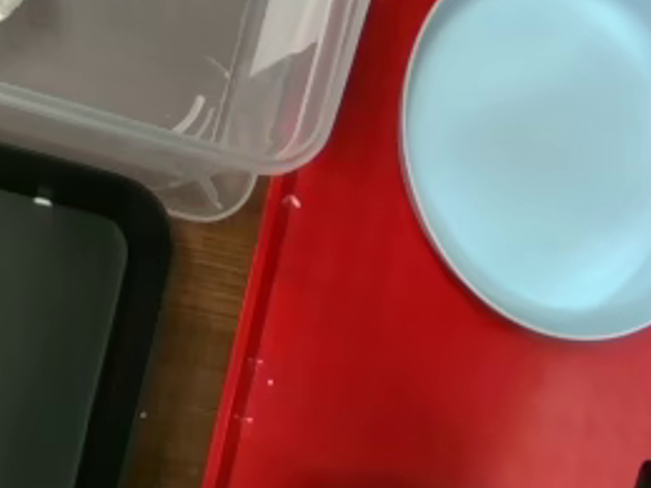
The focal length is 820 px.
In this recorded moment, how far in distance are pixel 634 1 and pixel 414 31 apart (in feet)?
0.384

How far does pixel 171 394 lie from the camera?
0.324m

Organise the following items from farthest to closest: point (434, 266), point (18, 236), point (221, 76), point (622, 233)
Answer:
1. point (622, 233)
2. point (434, 266)
3. point (221, 76)
4. point (18, 236)

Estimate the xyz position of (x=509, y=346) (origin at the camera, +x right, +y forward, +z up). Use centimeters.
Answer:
(8.3, 38.4, -4.7)

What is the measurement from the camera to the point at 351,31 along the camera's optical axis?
252 mm

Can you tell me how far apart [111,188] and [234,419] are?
105 millimetres

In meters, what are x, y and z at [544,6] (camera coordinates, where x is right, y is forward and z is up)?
(0.105, 0.402, 0.115)

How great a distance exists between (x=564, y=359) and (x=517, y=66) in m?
0.140

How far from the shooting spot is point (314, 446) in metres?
0.344

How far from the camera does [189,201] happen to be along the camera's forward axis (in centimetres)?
32.8

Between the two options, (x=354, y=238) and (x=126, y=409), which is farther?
(x=354, y=238)

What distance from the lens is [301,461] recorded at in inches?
13.44

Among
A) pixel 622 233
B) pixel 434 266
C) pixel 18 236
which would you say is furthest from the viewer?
pixel 622 233

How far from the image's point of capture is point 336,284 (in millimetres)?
354

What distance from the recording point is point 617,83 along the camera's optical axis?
416 mm

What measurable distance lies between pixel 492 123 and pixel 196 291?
6.32 inches

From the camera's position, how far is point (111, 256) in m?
0.316

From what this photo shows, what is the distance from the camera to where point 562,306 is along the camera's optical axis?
394 mm

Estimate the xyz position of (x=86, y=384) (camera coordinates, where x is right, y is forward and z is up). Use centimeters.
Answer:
(-9.3, 30.9, -5.4)

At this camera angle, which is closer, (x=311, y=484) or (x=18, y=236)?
(x=18, y=236)

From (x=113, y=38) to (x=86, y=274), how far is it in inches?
3.77

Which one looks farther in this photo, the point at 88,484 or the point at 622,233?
the point at 622,233

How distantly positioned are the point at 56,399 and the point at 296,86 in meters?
0.151
